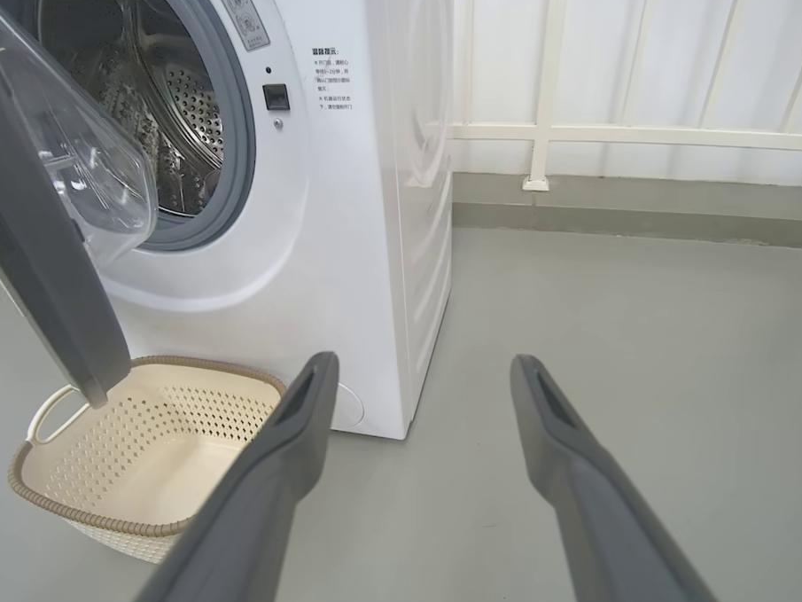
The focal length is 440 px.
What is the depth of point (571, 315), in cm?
84.0
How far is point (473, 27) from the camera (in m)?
1.047
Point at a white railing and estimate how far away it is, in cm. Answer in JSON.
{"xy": [539, 132], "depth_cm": 112.0}
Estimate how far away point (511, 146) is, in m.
1.205
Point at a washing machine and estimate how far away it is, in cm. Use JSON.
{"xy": [255, 98], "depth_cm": 38.3}
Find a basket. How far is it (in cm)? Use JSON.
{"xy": [125, 469], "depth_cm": 58.9}
